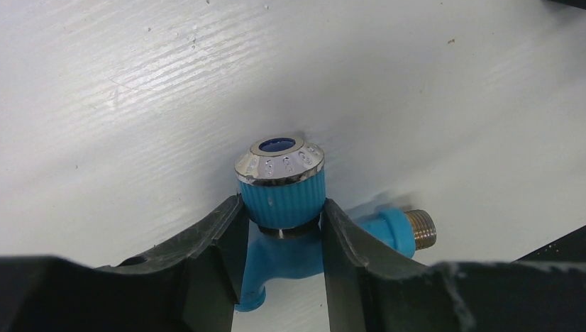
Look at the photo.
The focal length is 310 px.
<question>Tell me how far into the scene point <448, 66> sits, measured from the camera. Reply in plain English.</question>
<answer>From the lens, point <448, 66> is about 0.16 m away.</answer>
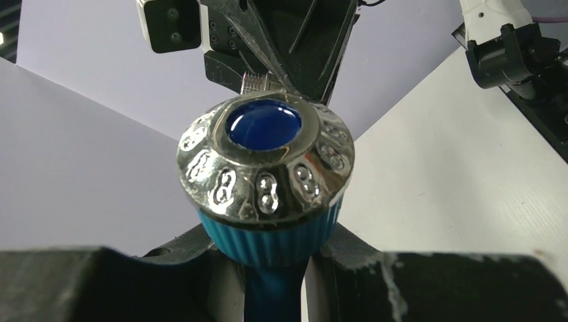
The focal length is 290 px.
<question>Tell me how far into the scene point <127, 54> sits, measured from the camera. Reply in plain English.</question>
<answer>From the lens, point <127, 54> is about 0.76 m away.</answer>
